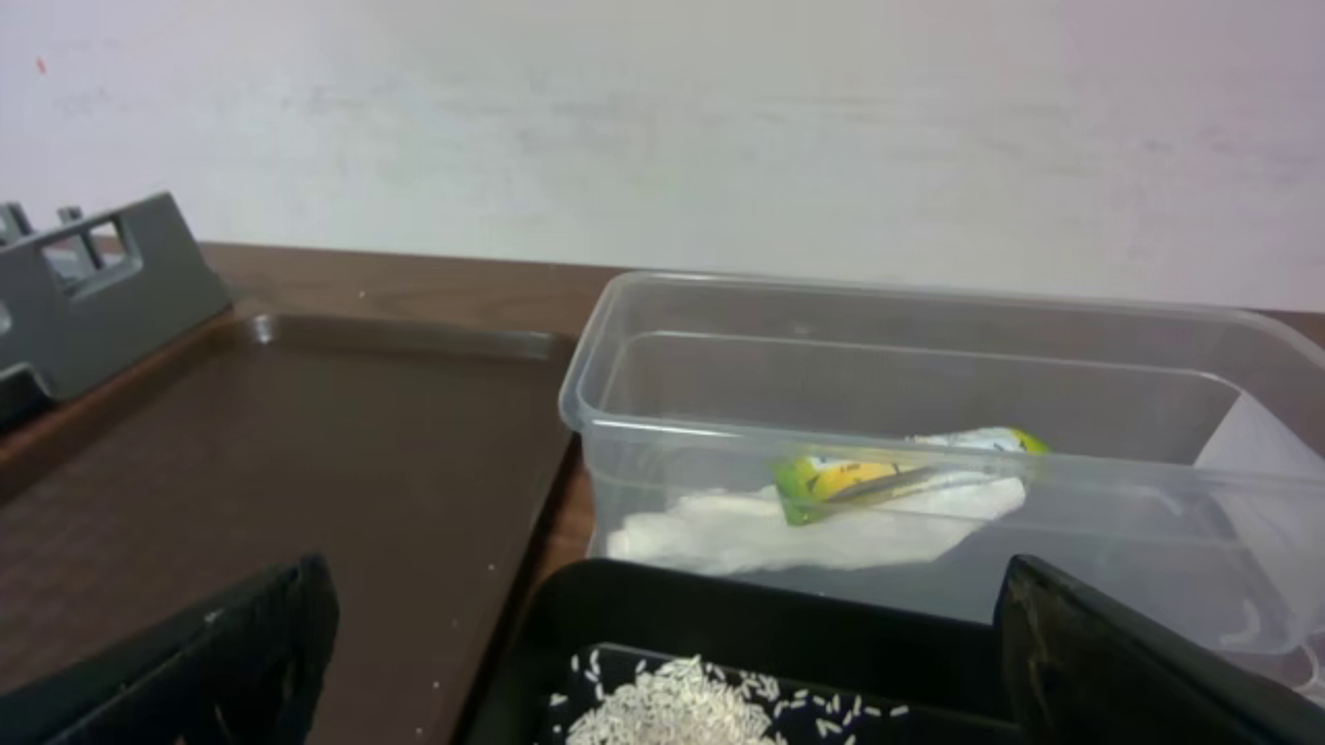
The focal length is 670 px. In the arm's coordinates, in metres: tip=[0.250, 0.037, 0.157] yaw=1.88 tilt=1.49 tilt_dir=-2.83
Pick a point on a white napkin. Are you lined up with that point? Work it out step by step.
White napkin: at (725, 534)
Going straight down, the gripper lands: below the picture
Gap right in the picture ~ 0.025 m
Gap up in the picture ~ 0.162 m
Picture right, in the arm's axes = (cos(yaw), sin(yaw)) = (cos(1.88), sin(1.88)) = (-0.304, 0.953)
Picture up, in the arm's axes = (-sin(yaw), cos(yaw)) = (-0.953, -0.304)
Move = gap right * picture right + gap up * picture up = 0.025 * (-0.304, 0.953) + 0.162 * (-0.953, -0.304) = (-0.162, -0.025) m
Target = tip + move = (0.250, 0.037) + (-0.162, -0.025) = (0.088, 0.012) m
Distance to move = sqrt((-0.162)**2 + (-0.025)**2) = 0.164 m
Lined up (within 0.02 m)? 0.164 >= 0.02, so no
